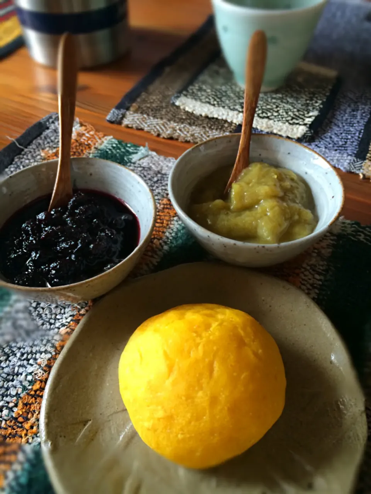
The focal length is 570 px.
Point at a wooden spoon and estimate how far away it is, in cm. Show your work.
Location: (65, 118)
Opposite edges: (60, 206), (67, 32)
Apparent size = √((67 − 60)² + (206 − 32)²) = 174 px
Actual size ≈ 10.5 cm
Depth = focal length × actual size ÷ apparent size = 570 × 10.5 ÷ 174 = 34.4 cm
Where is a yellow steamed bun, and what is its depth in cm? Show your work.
Location: (201, 384)
Opposite edges: (118, 376), (285, 389)
Apparent size = √((285 − 118)² + (389 − 376)²) = 168 px
Actual size ≈ 8.7 cm
Depth = focal length × actual size ÷ apparent size = 570 × 8.7 ÷ 168 = 29.5 cm
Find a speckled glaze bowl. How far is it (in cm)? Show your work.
Location: (268, 154)
Opposite edges: (169, 187), (342, 199)
Apparent size = √((342 − 169)² + (199 − 187)²) = 173 px
Actual size ≈ 11.5 cm
Depth = focal length × actual size ÷ apparent size = 570 × 11.5 ÷ 173 = 37.9 cm
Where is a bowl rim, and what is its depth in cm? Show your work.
Location: (251, 243)
Opposite edges: (167, 187), (342, 202)
Apparent size = √((342 − 167)² + (202 − 187)²) = 176 px
Actual size ≈ 10.3 cm
Depth = focal length × actual size ÷ apparent size = 570 × 10.3 ÷ 176 = 33.4 cm
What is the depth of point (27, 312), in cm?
35.2
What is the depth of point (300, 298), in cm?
34.1
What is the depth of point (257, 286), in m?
0.350
